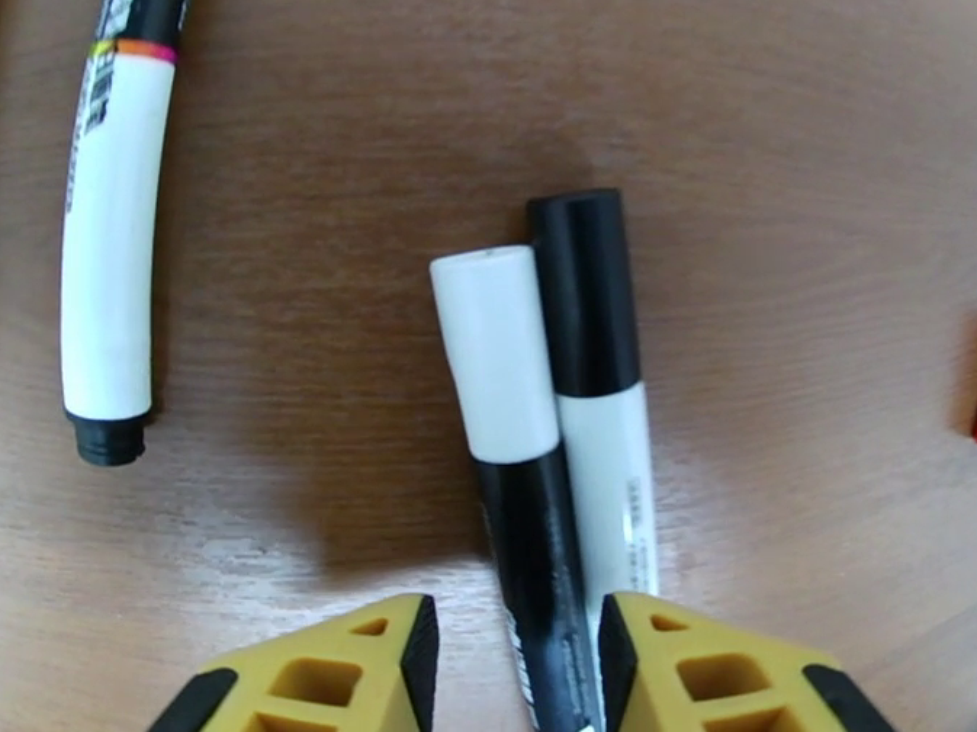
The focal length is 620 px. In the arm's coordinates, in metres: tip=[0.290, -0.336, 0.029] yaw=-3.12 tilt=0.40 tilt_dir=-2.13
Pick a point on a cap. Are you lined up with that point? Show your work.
Cap: pixel (585, 285)
Spot straight below the gripper: (531, 588)
Gap right in the picture ≈ 0.008 m
Gap up in the picture ≈ 0.051 m
Picture right, in the arm's axes = (cos(yaw), sin(yaw)) = (cos(-3.12), sin(-3.12)) = (-1.000, -0.022)
Picture up, in the arm's axes = (-sin(yaw), cos(yaw)) = (0.022, -1.000)
Move = gap right × picture right + gap up × picture up = 0.008 × (-1.000, -0.022) + 0.051 × (0.022, -1.000) = (-0.007, -0.051) m
New position = tip + move = (0.290, -0.336) + (-0.007, -0.051) = (0.283, -0.387) m
Length of the move = √((-0.007)² + (-0.051)²) = 0.051 m
Lined up (within 0.02 m)? 0.051 ≥ 0.02, so no
